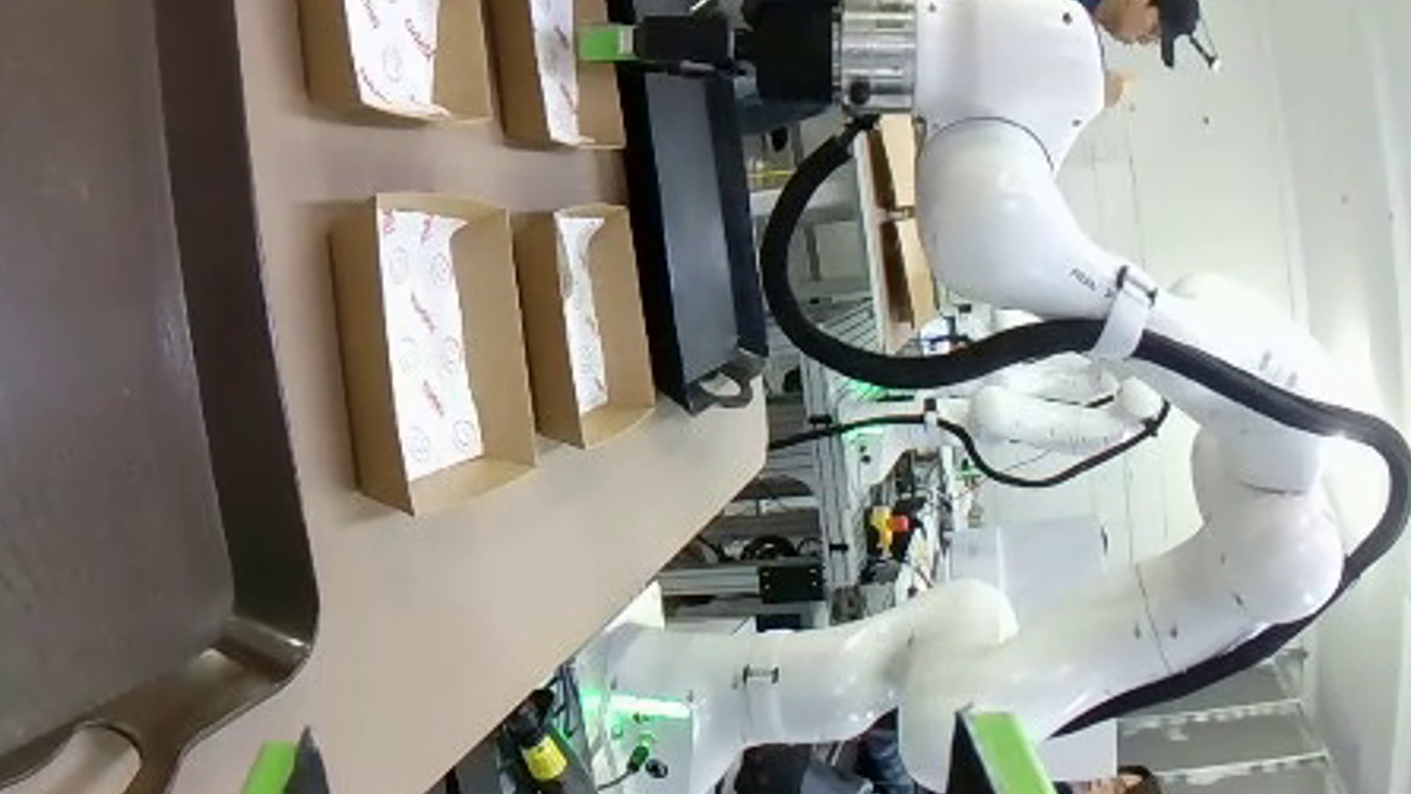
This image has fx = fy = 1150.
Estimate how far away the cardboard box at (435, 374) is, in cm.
56.9
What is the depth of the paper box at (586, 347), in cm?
74.5
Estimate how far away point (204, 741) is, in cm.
37.9
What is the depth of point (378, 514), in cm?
51.1
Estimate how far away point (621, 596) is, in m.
0.783
